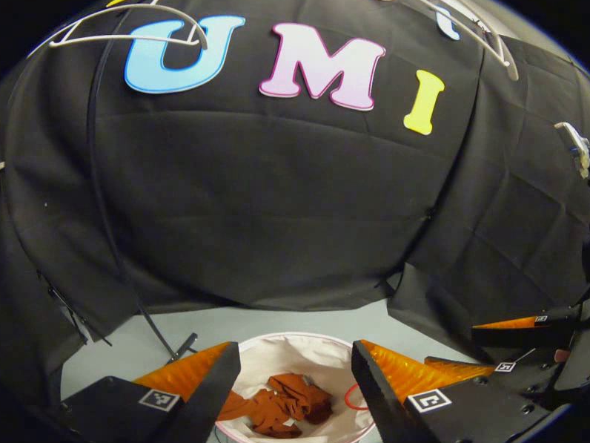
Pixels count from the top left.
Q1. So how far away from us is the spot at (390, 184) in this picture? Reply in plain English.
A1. I'd say 82.3 cm.

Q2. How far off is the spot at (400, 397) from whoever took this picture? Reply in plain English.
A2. The spot at (400, 397) sits about 6.2 cm away.

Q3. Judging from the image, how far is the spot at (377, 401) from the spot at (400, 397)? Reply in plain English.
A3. It's about 1.4 cm.

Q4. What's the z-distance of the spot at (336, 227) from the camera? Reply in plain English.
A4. 86.8 cm, roughly.

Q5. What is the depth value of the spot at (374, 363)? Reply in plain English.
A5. It's about 9.8 cm away.

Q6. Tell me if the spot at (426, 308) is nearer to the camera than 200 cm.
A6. Yep.

